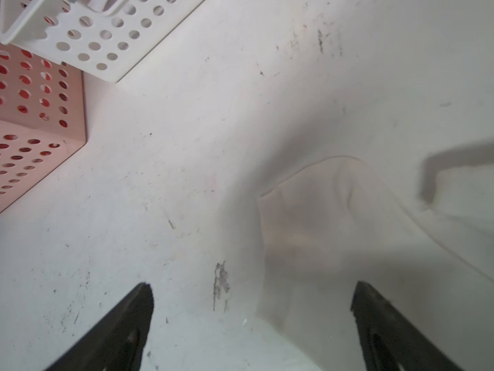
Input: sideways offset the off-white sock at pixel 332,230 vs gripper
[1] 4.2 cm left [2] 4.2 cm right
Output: 2
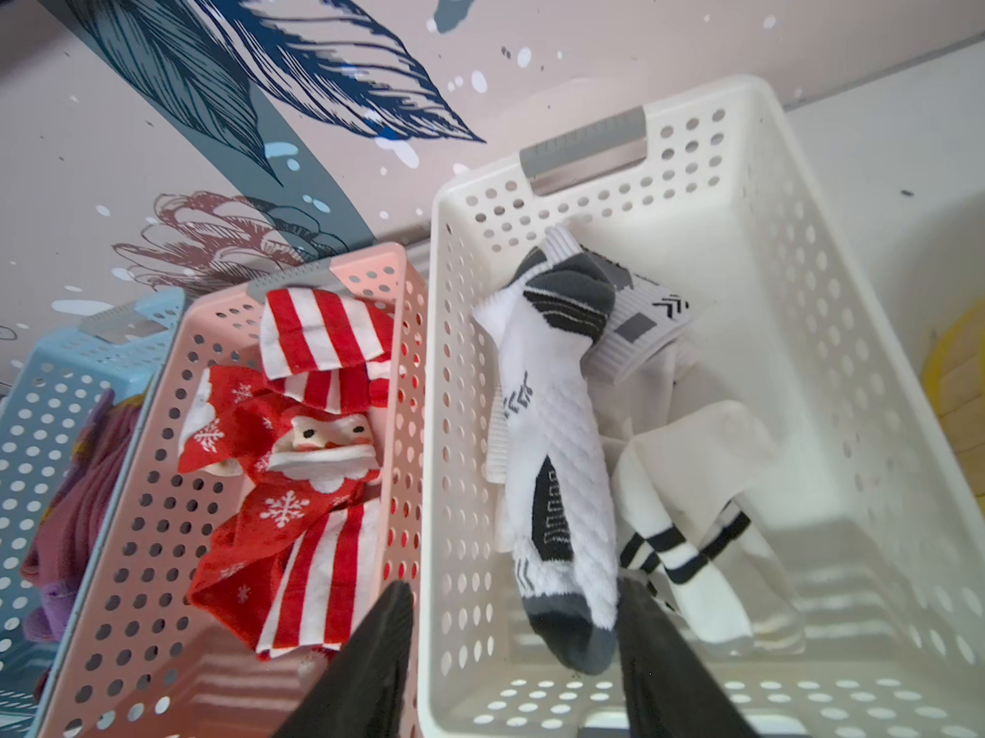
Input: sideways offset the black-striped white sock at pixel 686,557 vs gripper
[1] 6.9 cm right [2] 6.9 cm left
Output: 1
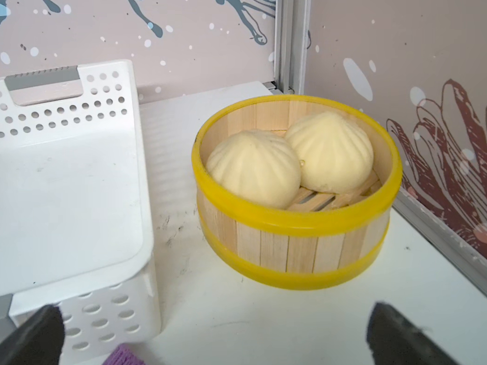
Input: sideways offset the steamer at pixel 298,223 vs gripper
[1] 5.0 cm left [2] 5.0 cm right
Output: 2
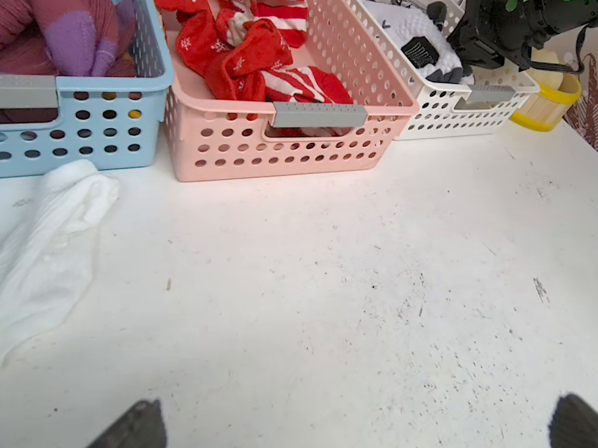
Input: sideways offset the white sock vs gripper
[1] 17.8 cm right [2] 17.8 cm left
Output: 2
